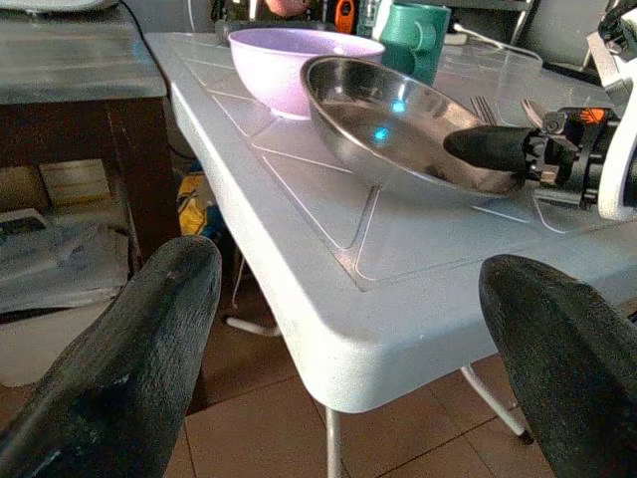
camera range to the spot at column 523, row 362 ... 8.1 cm
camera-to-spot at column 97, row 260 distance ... 86.5 cm
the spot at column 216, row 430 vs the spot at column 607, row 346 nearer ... the spot at column 607, row 346
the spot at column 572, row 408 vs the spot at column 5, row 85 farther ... the spot at column 5, row 85
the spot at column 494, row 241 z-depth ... 23.0 cm
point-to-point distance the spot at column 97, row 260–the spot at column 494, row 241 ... 86.5 cm
